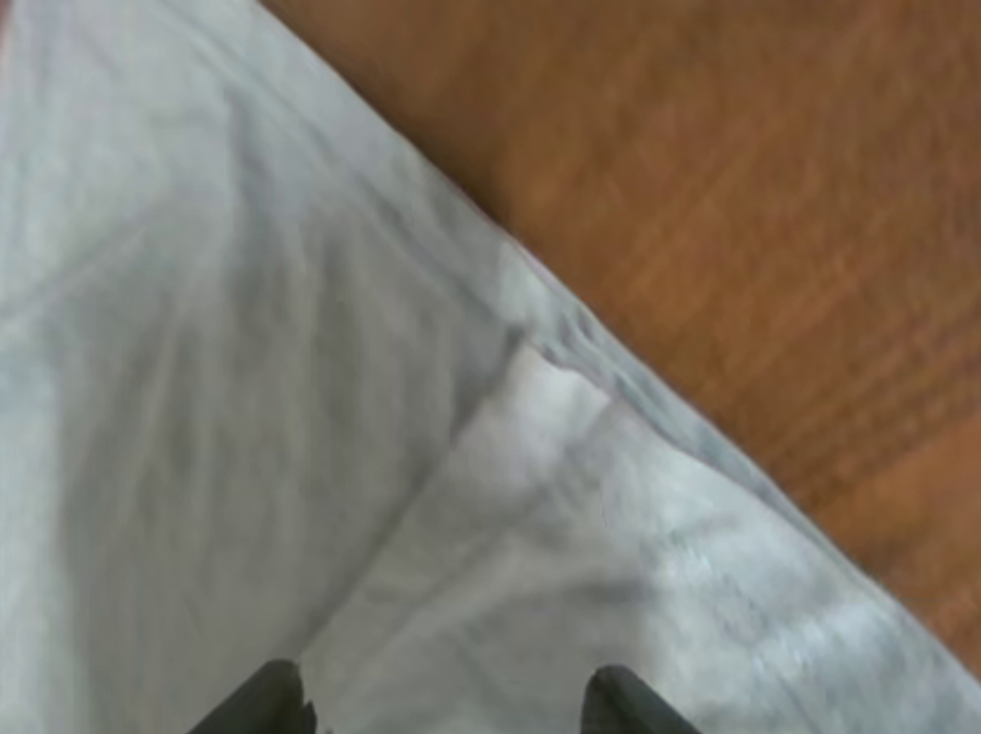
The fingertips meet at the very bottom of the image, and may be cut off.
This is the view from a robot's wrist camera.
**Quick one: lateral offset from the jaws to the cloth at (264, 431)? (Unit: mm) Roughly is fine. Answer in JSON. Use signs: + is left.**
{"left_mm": 49}

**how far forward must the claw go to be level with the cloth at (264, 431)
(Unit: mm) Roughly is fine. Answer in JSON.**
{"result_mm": 117}

